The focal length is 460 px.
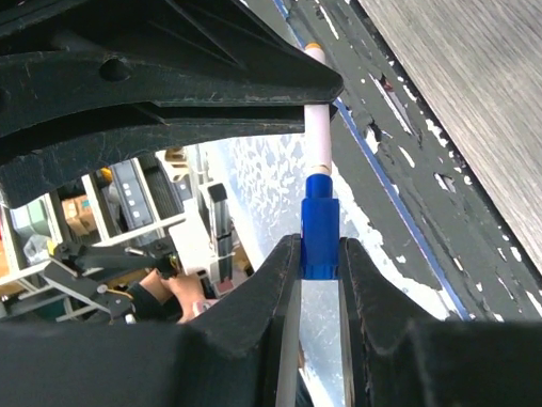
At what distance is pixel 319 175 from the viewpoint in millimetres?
149

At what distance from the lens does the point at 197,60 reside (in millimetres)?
162

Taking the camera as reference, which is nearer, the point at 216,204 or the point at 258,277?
the point at 258,277

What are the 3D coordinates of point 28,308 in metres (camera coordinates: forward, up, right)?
(3.547, -0.744, -1.719)

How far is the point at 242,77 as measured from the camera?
0.162 m

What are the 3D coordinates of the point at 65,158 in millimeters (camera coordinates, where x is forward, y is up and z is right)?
(158, 15, -66)

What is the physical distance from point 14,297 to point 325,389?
3.581 m

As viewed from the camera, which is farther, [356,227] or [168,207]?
[168,207]

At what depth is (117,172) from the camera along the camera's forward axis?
3.899 metres

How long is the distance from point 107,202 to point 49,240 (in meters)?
0.495

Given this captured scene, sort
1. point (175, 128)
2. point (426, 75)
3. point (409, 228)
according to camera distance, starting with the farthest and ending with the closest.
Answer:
point (409, 228), point (426, 75), point (175, 128)

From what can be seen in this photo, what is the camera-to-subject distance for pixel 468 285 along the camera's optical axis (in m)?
0.215

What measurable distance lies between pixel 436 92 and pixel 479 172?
3.9 cm

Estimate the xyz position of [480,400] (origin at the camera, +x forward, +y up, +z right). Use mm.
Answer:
(30, -13, 14)

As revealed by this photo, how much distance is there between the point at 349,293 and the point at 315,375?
0.541m

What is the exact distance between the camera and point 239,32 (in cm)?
17.8

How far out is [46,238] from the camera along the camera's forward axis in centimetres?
366.6

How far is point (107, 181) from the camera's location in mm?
3962

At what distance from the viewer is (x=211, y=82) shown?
0.156 metres

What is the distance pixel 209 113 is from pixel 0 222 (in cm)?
397.9

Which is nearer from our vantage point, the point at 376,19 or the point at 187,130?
the point at 187,130

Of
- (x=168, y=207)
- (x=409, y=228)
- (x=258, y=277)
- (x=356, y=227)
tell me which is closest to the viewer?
(x=258, y=277)

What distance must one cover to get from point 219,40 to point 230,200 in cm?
55.3
